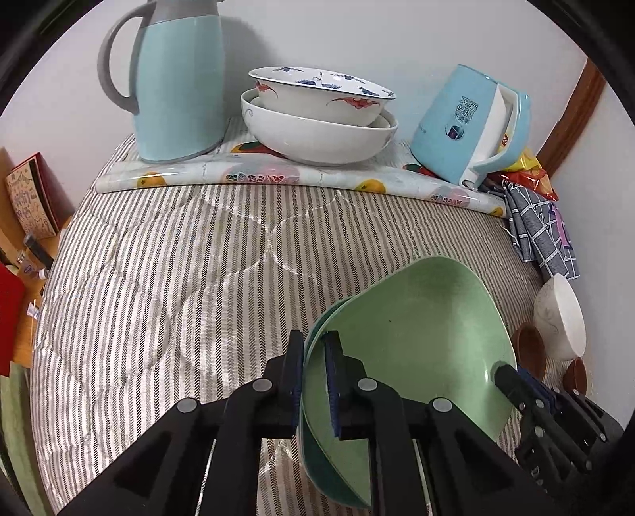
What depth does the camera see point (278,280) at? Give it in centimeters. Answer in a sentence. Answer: Point (278,280) appears at a camera distance of 19.4 centimeters.
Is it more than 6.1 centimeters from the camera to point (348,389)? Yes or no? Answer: yes
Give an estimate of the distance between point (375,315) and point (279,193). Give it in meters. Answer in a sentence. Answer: The direct distance between point (375,315) and point (279,193) works out to 0.165 meters.
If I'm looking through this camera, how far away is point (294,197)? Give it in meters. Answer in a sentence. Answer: Looking through the camera, point (294,197) is about 0.245 meters away.
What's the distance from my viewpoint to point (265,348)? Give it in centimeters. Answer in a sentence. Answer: Point (265,348) has a depth from the camera of 16.5 centimeters.
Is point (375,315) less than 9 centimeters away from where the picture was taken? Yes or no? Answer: no
